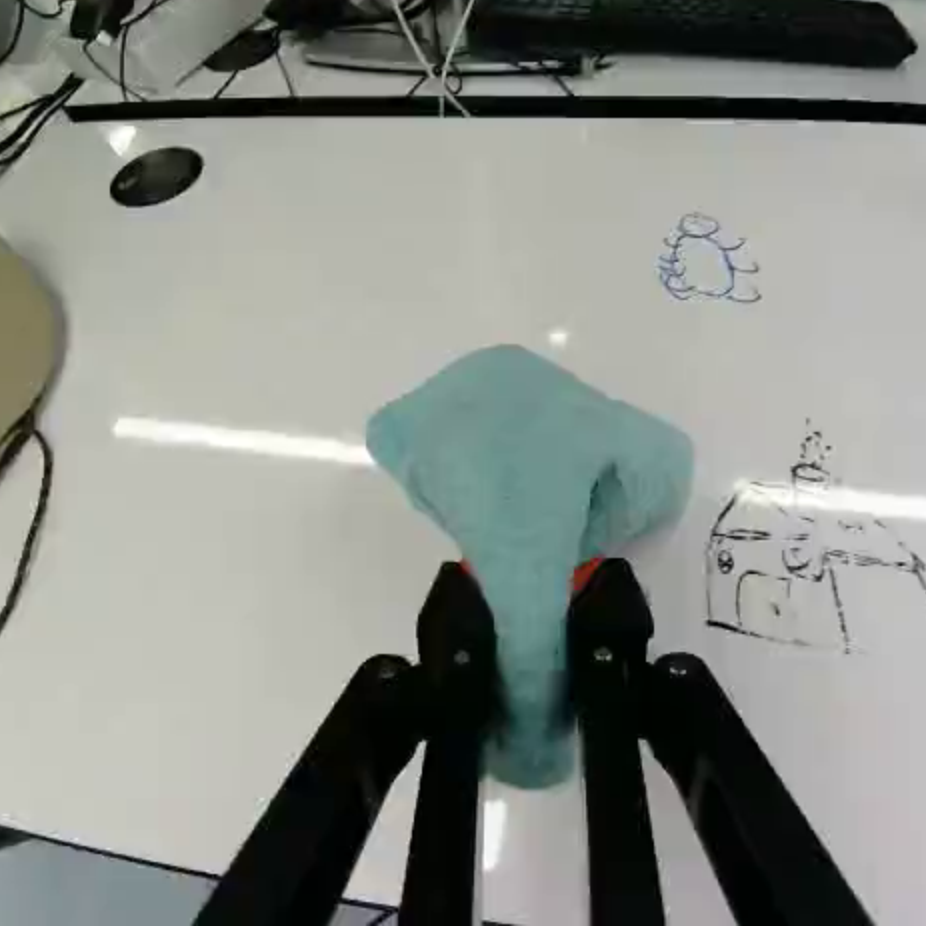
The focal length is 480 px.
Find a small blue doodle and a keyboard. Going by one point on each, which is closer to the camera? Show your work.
Small blue doodle: at (709, 265), depth ≈ 36.9 cm
Keyboard: at (691, 23), depth ≈ 46.4 cm
Comparison: 36.9 < 46.4
Answer: small blue doodle
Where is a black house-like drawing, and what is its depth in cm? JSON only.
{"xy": [811, 569], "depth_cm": 26.6}
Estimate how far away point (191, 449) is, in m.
0.320
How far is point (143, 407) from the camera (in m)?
0.336
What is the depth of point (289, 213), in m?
0.417
